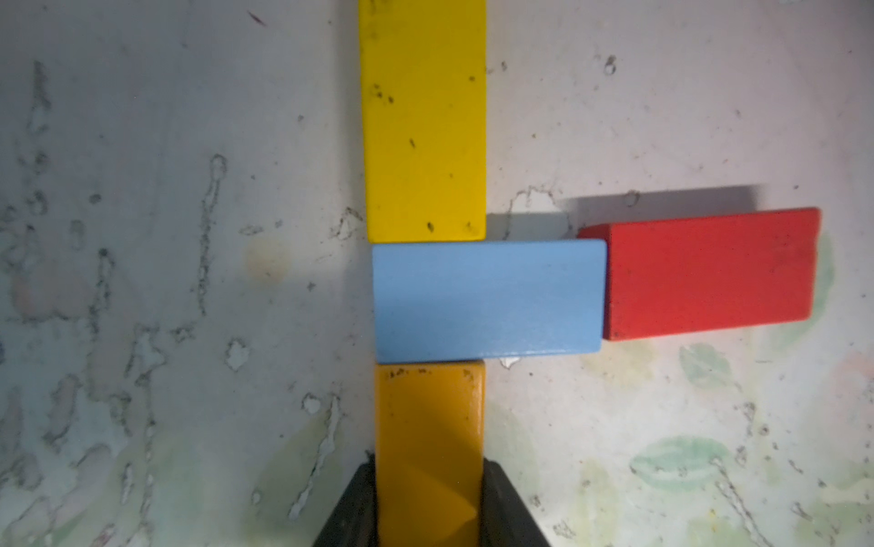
[INFO] Camera frame vertical offset sign from the tool axis for the red block seen at (708, 272): Up
[INFO] fingertips → the amber long block seen at (429, 412): 3 centimeters
[INFO] L/R of the red block seen at (708, 272) w.r.t. gripper: Right
[INFO] camera depth of the red block seen at (708, 272): 8 centimeters
